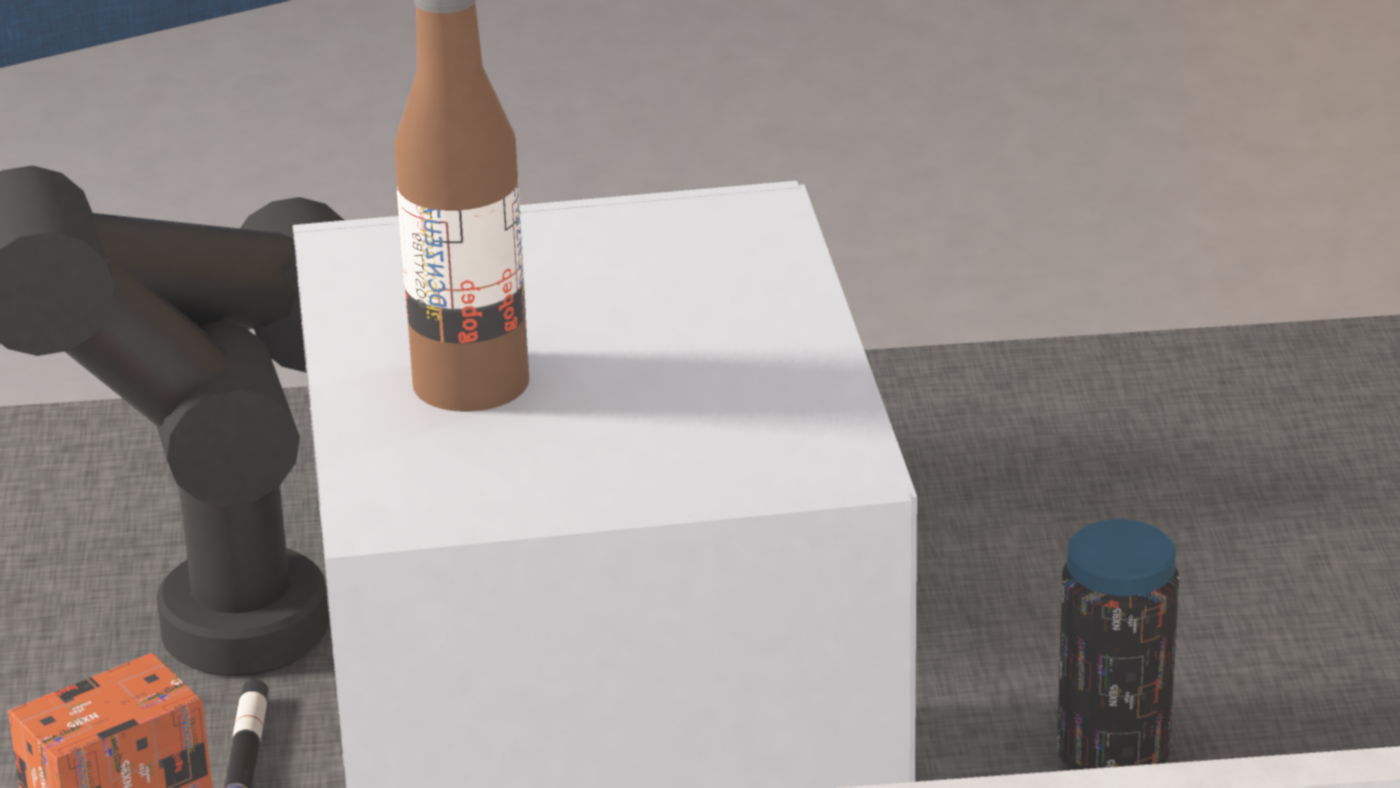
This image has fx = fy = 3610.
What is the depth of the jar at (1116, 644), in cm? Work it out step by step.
Actual size ~ 6.7 cm
Edge pixels: (1060, 643), (1175, 647)
Size in the image = sqrt((1175 - 1060)**2 + (647 - 643)**2) = 115 px
Depth = focal length * actual size / size in the image = 3610 * 6.7 / 115 = 210.3 cm
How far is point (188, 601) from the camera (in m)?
2.274
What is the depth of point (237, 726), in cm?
219.3
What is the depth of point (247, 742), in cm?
217.6
